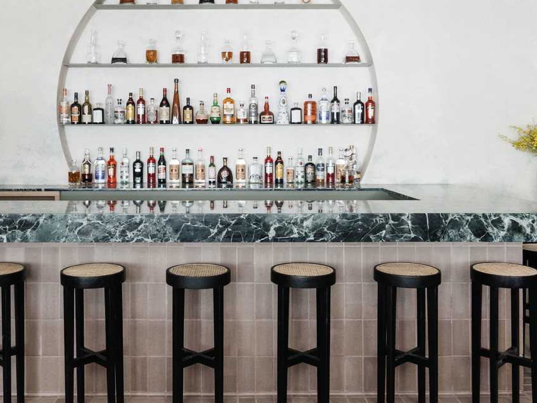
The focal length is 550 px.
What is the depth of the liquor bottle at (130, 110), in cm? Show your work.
Endpoints: (130, 92), (130, 124)
Actual size ~ 25.3 cm
Size in pixels = 124 - 92 = 32 px
Distance from the camera = focal length * actual size / size in pixels = 550 * 25.3 / 32 = 434.8 cm
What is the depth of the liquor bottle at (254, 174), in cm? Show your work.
Endpoints: (254, 156), (255, 188)
Actual size ~ 26.0 cm
Size in pixels = sqrt((255 - 254)**2 + (188 - 156)**2) = 32 px
Distance from the camera = focal length * actual size / size in pixels = 550 * 26.0 / 32 = 446.9 cm
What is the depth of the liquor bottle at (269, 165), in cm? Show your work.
Endpoints: (269, 146), (269, 188)
Actual size ~ 33.3 cm
Size in pixels = 188 - 146 = 42 px
Distance from the camera = focal length * actual size / size in pixels = 550 * 33.3 / 42 = 436.1 cm
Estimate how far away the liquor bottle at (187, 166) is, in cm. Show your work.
Endpoints: (187, 148), (187, 188)
Actual size ~ 31.7 cm
Size in pixels = 188 - 148 = 40 px
Distance from the camera = focal length * actual size / size in pixels = 550 * 31.7 / 40 = 435.9 cm
